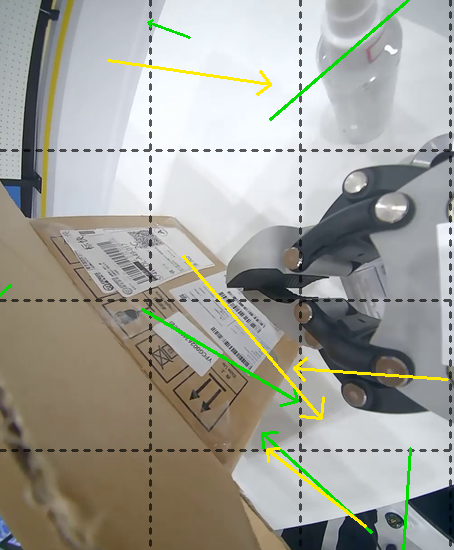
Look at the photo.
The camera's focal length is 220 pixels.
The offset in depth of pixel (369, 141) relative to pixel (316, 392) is -7.8 centimeters.
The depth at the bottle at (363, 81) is 10.4 centimeters.
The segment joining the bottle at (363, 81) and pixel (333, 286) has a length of 16.1 centimeters.
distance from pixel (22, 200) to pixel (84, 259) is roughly 255.9 centimeters
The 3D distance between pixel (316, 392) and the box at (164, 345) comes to 20.4 centimeters.
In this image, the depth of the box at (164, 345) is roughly 14.1 centimeters.
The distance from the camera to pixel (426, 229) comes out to 5.2 centimeters.
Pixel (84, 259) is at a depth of 15.8 centimeters.
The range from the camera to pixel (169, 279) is 19.3 centimeters.
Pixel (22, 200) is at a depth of 189.7 centimeters.
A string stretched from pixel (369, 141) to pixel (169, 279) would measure 20.1 centimeters.
